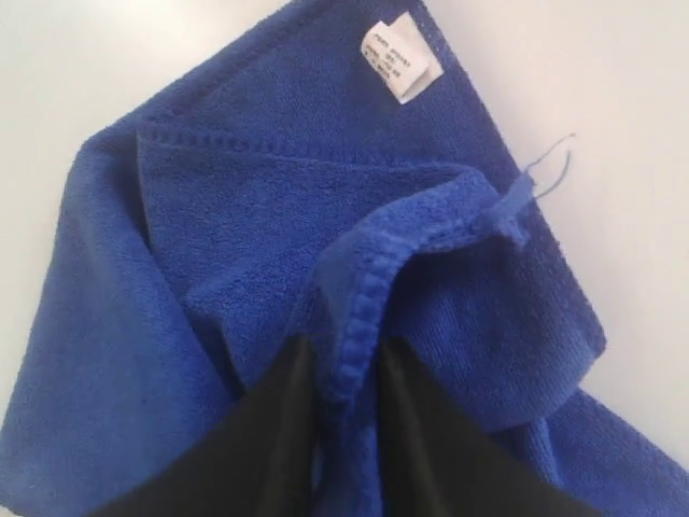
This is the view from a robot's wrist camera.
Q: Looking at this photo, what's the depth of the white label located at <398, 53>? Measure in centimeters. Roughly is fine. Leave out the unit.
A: 18
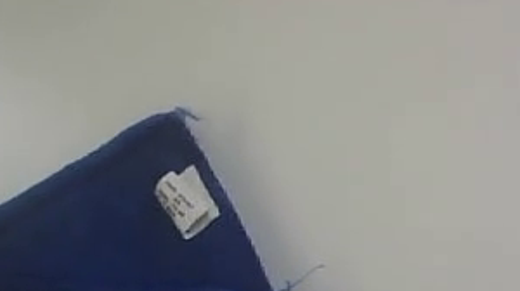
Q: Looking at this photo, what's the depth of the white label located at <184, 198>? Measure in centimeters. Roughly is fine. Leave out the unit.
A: 34
